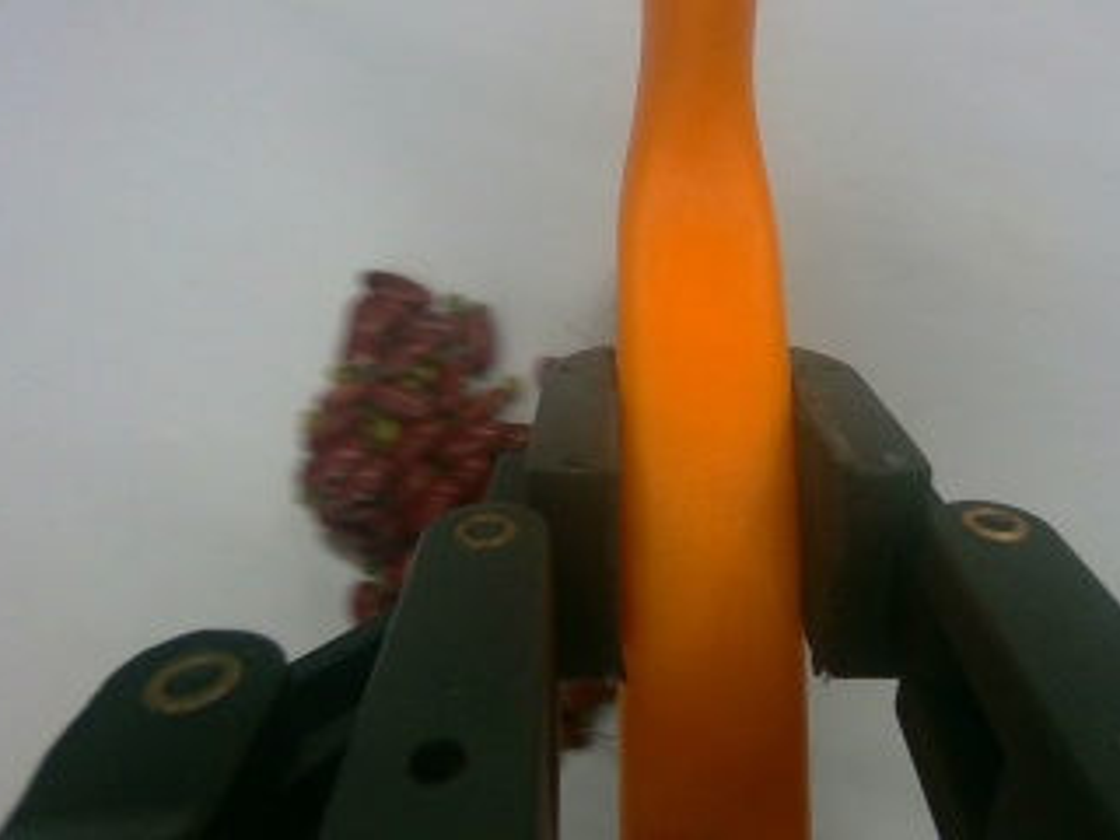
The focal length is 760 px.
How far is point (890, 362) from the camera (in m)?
0.168
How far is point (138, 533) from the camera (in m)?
0.158
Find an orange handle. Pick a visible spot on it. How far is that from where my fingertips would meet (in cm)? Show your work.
Where the fingertips would meet: at (699, 464), depth ≈ 11.2 cm
Orange handle: at (715, 649), depth ≈ 7.9 cm
Ahead = object depth − fingertip depth = 7.9 − 11.2 = -3.3 cm
Right of the fingertips ≈ -0.1 cm
Down from the fingertips ≈ 1.7 cm
Distance = √(ahead² + right² + down²) = √((-3.3)² + (-0.1)² + 1.7²) = 3.7 cm
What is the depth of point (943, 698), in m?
0.069
